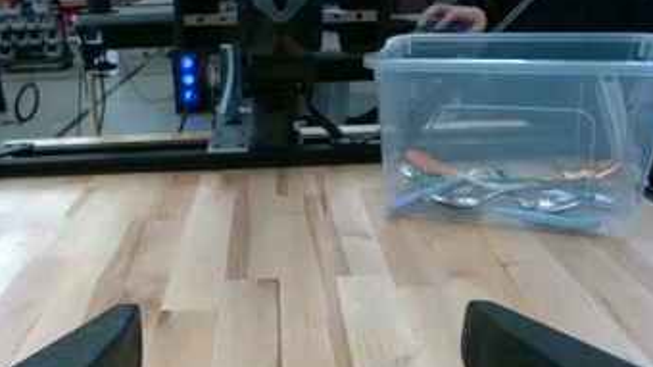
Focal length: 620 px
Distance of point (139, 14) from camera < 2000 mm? Yep
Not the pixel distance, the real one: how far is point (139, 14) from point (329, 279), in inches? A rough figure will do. 37 in
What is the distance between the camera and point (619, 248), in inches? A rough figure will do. 21 in
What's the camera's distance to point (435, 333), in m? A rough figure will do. 0.42 m
